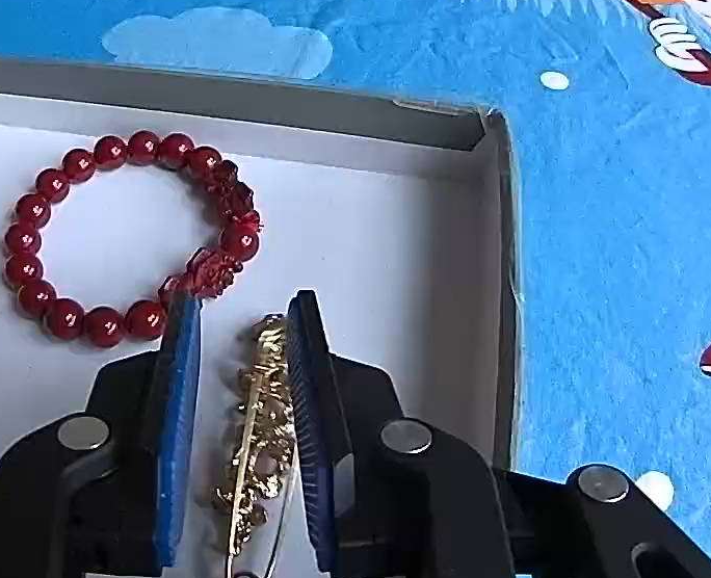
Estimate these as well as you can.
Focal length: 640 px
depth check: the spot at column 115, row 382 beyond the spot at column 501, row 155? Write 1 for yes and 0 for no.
0
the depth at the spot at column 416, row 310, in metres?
approx. 0.180 meters
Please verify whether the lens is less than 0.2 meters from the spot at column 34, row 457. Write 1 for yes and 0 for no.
1
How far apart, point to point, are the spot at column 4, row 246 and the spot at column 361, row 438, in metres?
approx. 0.151 meters
